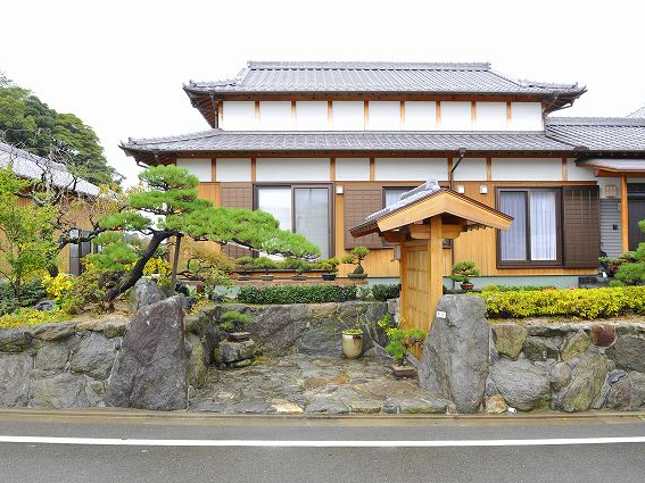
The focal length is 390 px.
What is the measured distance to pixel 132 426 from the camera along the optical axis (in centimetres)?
469

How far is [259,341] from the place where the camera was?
26.3ft

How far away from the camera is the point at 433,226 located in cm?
597

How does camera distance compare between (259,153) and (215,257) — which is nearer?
(215,257)

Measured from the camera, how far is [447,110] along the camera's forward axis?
12128 millimetres

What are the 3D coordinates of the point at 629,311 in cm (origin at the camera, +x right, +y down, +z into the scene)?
(476, 109, 609)

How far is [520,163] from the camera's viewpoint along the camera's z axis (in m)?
10.7

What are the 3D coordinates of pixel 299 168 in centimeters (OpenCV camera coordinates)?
(-61, -195, 1039)

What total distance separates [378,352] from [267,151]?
552 cm

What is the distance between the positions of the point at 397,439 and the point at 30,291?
21.9 feet

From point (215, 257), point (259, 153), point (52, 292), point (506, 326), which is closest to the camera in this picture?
point (506, 326)

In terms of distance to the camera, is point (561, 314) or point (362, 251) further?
point (362, 251)

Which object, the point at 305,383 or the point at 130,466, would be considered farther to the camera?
the point at 305,383

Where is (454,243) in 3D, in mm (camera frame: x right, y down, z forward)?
(3598, 62, 10647)

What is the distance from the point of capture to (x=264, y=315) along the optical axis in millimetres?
8090

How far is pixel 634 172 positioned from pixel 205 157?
10.8 m

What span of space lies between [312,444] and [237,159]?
774 cm

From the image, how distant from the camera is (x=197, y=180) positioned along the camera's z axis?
19.9 ft

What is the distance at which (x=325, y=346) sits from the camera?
8088 mm

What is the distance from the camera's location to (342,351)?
7.86 meters

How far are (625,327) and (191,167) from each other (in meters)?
9.55

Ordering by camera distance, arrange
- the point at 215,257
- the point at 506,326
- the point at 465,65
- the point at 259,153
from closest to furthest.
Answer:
1. the point at 506,326
2. the point at 215,257
3. the point at 259,153
4. the point at 465,65

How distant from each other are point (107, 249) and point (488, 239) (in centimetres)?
920
